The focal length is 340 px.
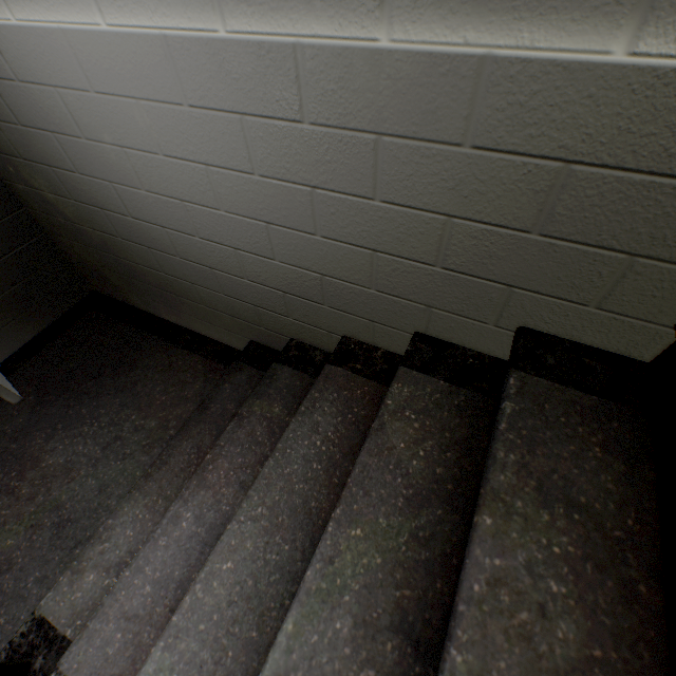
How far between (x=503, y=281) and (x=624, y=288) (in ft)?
0.86

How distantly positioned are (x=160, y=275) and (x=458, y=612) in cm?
192

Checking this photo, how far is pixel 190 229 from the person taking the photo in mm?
1413

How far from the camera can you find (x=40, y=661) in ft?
3.68

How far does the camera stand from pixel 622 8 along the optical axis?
19.9 inches

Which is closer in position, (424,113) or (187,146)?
(424,113)

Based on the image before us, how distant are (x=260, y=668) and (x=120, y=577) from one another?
591 mm

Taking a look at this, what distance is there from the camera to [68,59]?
1047 mm

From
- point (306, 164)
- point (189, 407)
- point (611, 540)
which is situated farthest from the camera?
point (189, 407)

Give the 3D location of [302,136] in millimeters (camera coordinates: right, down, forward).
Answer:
(-93, -527, 885)

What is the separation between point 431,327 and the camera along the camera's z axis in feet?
3.92

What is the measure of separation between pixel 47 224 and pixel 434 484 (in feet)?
8.35

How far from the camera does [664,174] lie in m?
0.62

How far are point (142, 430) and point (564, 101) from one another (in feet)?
6.88

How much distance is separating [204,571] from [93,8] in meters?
1.55

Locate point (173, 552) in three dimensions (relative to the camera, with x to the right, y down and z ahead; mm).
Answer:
(-557, 728, 1146)

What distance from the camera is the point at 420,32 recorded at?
63 cm

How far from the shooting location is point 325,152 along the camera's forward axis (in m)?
0.89

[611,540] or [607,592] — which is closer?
[607,592]

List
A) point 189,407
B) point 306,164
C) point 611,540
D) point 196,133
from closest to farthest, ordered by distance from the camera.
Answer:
point 611,540 < point 306,164 < point 196,133 < point 189,407

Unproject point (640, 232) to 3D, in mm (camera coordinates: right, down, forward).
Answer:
(630, -219, 704)

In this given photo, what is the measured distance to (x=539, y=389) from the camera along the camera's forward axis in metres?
0.88

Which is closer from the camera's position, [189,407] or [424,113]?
[424,113]
